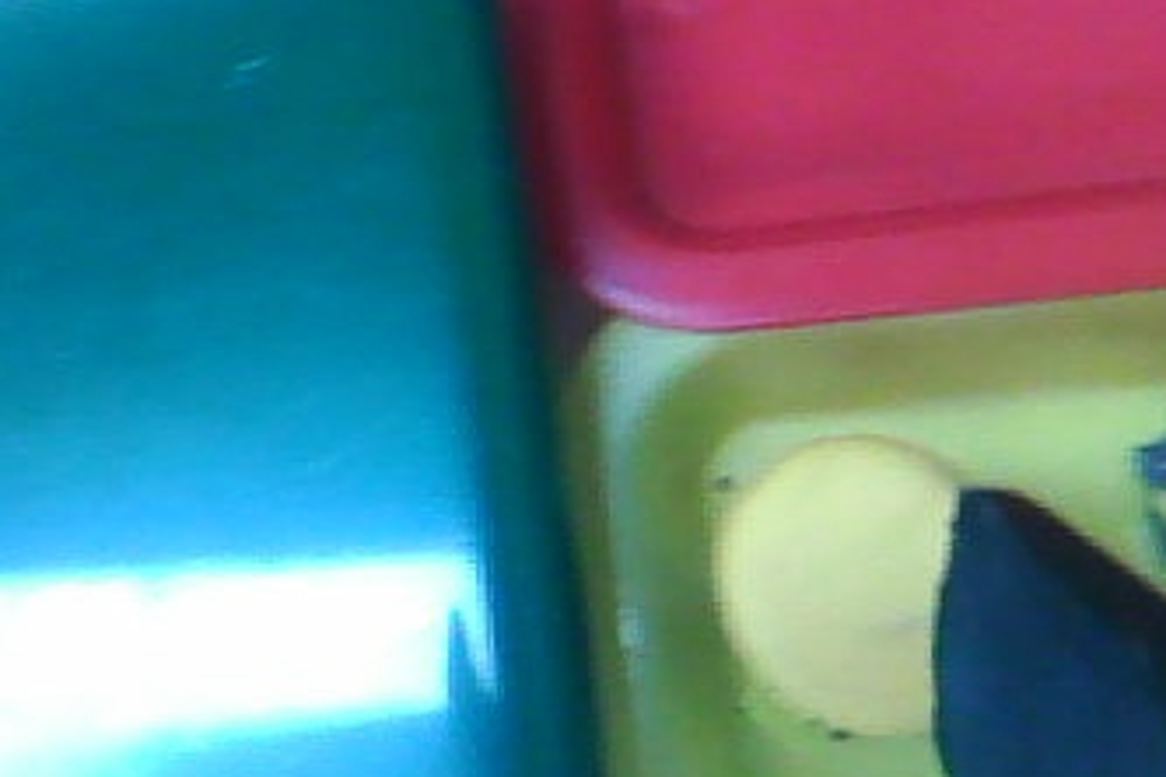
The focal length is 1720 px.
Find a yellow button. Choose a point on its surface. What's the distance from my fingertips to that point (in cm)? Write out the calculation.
Where the fingertips would meet: at (454, 642), depth ~ 11.7 cm
Yellow button: at (835, 540), depth ~ 22.6 cm
Ahead = object depth - fingertip depth = 22.6 - 11.7 = 10.9 cm
Right of the fingertips ~ 5.3 cm
Down from the fingertips ~ 1.7 cm
Straight-line distance = sqrt(ahead**2 + right**2 + down**2) = sqrt(10.9**2 + 5.3**2 + 1.7**2) = 12.2 cm
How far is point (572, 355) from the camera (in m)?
0.29
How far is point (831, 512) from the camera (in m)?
0.23
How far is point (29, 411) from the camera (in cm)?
26.2
